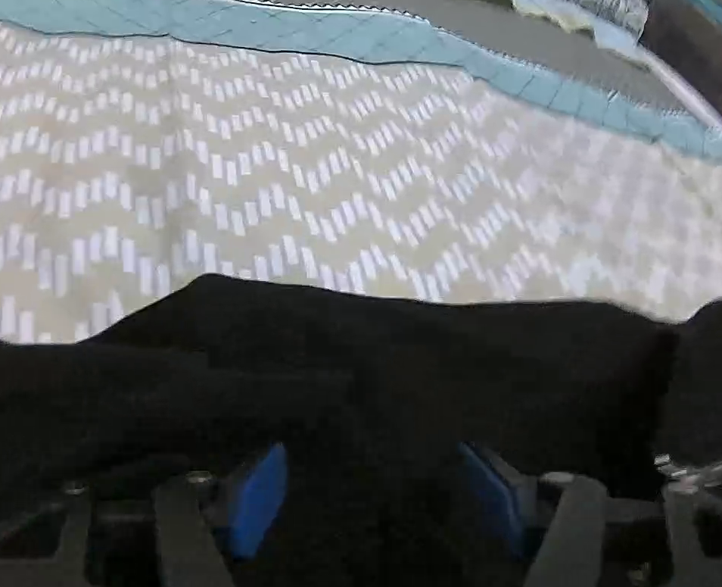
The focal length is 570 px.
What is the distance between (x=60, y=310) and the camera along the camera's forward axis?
17.3 cm

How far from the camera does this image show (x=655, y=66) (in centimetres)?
72.2

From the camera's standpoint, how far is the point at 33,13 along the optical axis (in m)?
0.281

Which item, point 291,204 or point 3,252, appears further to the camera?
point 291,204

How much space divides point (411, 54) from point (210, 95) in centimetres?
16.4

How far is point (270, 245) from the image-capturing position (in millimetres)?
226

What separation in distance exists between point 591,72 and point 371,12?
286 millimetres

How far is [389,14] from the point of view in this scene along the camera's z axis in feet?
1.349

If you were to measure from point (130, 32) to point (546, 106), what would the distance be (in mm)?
318

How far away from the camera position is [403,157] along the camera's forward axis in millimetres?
297

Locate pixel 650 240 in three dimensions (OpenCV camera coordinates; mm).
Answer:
(189, -37, 335)

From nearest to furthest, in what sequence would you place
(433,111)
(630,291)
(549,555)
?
(549,555), (630,291), (433,111)

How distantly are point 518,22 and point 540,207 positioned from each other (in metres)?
0.388

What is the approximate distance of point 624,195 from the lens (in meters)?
0.367

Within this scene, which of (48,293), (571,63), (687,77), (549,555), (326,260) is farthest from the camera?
(687,77)

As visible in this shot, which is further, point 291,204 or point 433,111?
point 433,111

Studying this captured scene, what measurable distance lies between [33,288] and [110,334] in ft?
0.123

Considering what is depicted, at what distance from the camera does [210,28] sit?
12.91 inches

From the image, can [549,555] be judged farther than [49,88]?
No

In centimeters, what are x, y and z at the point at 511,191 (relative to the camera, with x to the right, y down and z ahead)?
(8.3, -5.7, 30.3)

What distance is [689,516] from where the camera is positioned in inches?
2.95

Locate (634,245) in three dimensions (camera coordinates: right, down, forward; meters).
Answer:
(0.169, -0.032, 0.322)

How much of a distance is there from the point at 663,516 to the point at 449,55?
390 mm
